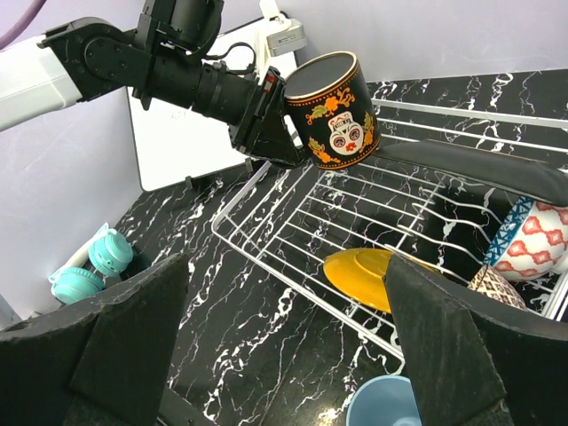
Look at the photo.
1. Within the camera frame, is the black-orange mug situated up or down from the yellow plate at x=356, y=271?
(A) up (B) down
A
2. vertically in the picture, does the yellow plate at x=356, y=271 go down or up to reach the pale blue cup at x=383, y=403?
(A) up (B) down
B
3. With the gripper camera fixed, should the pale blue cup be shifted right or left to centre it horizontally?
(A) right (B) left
B
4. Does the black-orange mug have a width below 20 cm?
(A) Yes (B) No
A
